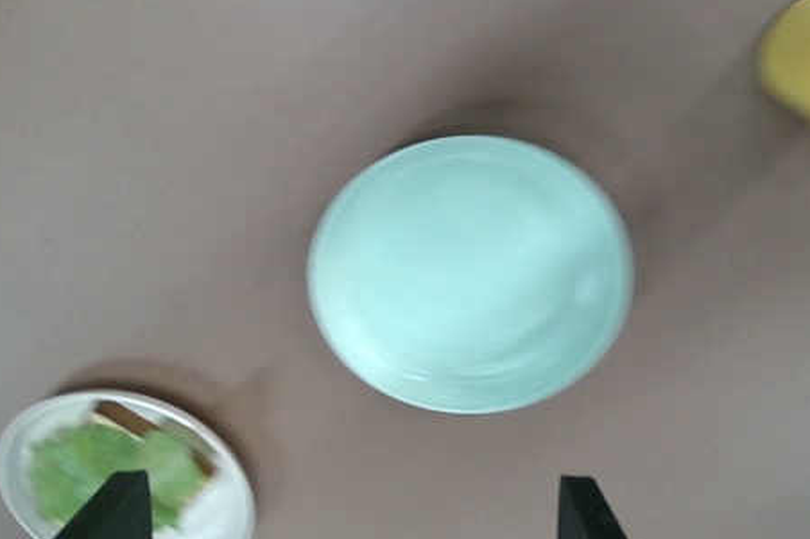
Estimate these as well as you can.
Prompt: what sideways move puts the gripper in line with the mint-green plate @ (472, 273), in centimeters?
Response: Best guess: 5.6 centimeters to the right.

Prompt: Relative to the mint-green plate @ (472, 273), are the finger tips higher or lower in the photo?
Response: The finger tips are lower in the photo.

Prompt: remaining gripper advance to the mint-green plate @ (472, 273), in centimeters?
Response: The mint-green plate @ (472, 273) is 29.5 centimeters ahead.

